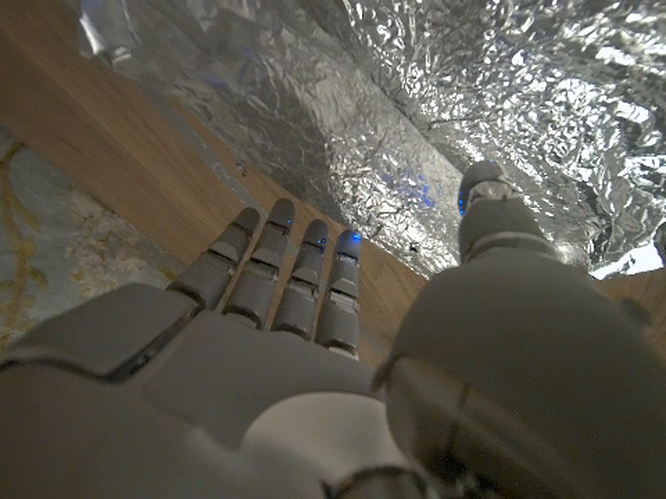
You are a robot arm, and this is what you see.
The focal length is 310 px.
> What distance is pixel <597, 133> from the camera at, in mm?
Around 154mm.
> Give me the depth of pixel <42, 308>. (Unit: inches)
Around 13.0in.
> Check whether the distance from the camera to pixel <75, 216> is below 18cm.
No.
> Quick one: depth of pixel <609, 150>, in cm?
Around 15.9cm.
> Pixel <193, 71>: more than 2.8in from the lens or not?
Yes.
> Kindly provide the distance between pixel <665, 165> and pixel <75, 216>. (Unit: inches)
Around 20.8in.
